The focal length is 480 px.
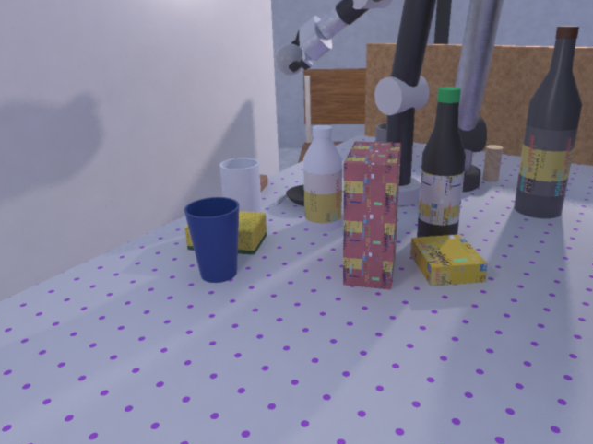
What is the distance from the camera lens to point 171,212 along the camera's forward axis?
1232 millimetres

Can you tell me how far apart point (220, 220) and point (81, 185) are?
0.541 meters

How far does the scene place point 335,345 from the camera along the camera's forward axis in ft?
1.729

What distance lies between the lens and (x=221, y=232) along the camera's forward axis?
61.7 cm

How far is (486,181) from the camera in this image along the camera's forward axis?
97.3 centimetres

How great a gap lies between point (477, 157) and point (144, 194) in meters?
0.790

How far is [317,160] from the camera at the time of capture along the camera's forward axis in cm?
73.9

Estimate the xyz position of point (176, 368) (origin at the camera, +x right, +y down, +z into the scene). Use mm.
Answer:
(-123, 149, 505)

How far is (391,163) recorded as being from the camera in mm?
557

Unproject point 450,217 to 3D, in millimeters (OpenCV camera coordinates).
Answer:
(223, -6, 696)

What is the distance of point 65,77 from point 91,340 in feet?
1.971

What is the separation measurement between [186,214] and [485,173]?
0.637 meters

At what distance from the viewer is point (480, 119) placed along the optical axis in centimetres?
89.8

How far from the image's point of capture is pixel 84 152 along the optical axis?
1000 millimetres

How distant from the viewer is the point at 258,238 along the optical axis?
734 millimetres

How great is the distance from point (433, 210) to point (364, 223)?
155 millimetres

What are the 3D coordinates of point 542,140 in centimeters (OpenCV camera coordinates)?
(39.0, -12.9, 75.5)
